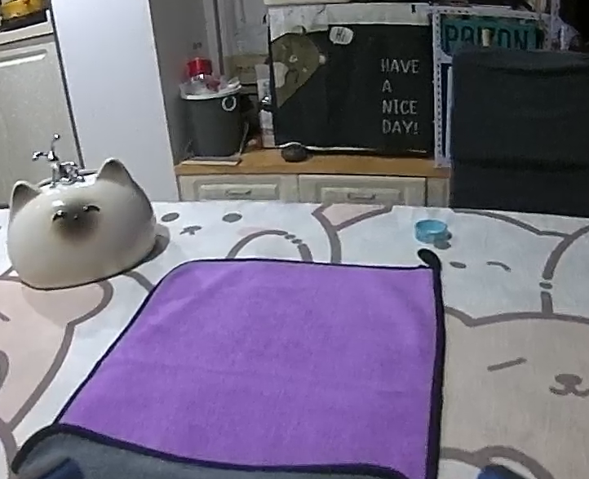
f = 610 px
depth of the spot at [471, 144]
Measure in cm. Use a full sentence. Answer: The estimated depth of the spot at [471, 144] from the camera is 130 centimetres.
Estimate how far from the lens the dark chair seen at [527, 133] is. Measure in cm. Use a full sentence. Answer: From the lens, the dark chair seen at [527, 133] is about 127 centimetres away.
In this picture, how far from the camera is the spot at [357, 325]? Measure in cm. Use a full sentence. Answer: The distance from the camera to the spot at [357, 325] comes out to 54 centimetres.
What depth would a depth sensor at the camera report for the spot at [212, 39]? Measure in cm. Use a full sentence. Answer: Relative to the camera, the spot at [212, 39] sits at a depth of 261 centimetres.
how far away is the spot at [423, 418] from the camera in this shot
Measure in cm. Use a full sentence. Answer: The photo places the spot at [423, 418] at a depth of 43 centimetres.
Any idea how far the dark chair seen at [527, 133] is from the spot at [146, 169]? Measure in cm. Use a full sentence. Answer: The Euclidean distance from the dark chair seen at [527, 133] to the spot at [146, 169] measures 167 centimetres.
